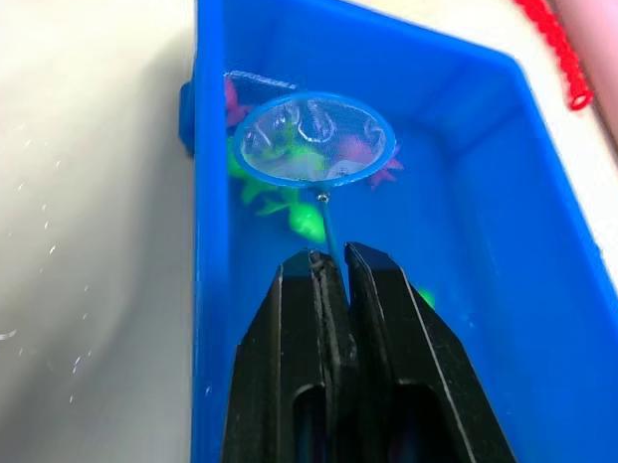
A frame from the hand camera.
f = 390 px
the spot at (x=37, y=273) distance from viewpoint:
0.176 m
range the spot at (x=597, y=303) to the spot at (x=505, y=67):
0.146 m
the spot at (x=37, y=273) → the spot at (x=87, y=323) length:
0.032 m
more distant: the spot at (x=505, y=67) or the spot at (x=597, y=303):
the spot at (x=505, y=67)
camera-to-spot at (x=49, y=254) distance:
0.181 m
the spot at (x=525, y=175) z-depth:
0.228 m
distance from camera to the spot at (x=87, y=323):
0.176 m
